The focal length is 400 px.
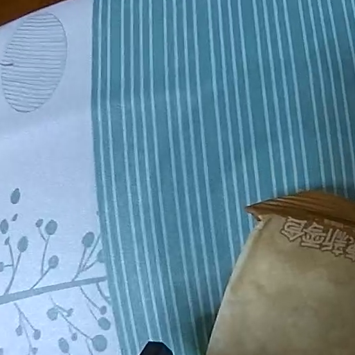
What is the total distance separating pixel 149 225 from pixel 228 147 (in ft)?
0.122

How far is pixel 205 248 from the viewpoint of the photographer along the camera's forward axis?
0.430 ft

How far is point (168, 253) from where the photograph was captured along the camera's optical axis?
0.133 metres

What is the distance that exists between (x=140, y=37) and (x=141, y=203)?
61 millimetres

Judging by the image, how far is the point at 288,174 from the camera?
0.419 feet

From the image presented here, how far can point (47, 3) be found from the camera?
93.3 cm

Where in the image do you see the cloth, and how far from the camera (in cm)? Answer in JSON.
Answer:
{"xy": [339, 83], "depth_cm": 12.7}

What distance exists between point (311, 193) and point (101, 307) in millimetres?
84

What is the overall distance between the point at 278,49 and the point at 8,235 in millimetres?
122

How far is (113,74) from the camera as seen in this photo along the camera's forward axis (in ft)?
0.469

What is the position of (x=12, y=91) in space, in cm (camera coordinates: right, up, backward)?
(-7.0, 3.7, -15.2)

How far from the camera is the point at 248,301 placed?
0.102 meters

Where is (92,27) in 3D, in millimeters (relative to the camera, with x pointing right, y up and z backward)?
(-36, 59, -147)

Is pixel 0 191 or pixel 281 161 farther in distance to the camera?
pixel 0 191

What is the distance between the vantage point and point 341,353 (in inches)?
3.61

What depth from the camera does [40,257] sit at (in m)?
0.143
